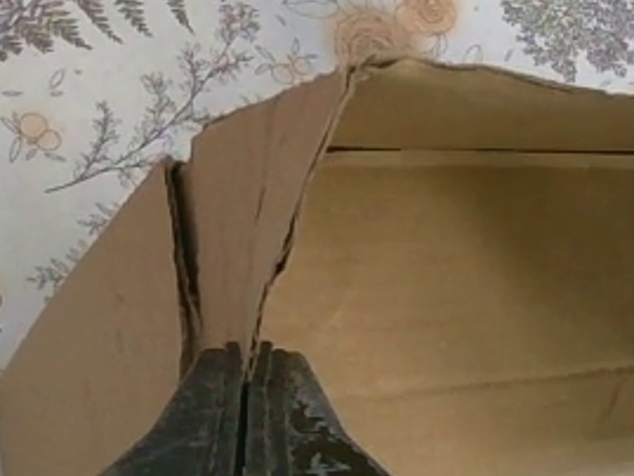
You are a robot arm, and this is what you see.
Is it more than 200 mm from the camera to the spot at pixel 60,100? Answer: yes
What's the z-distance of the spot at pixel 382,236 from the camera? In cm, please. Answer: Close to 18.1 cm.
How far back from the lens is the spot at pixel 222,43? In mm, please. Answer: That's 401 mm.
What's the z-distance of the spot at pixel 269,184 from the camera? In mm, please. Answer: Somewhere near 140 mm.
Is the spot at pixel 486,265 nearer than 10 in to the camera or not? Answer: yes
